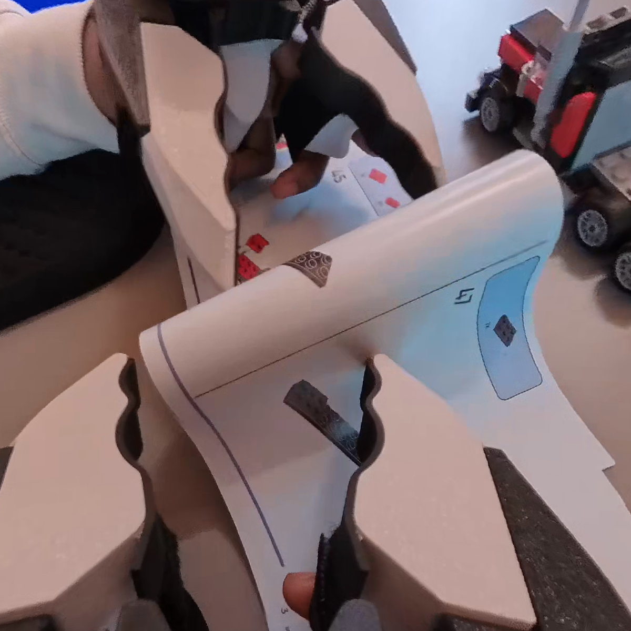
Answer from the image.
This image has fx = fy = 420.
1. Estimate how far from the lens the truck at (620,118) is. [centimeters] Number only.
18.7
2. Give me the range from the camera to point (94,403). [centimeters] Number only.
9.2
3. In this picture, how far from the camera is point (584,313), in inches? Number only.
7.3
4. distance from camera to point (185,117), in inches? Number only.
5.7
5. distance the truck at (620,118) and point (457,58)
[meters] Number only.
0.124
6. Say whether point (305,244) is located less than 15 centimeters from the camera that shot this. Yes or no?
No.
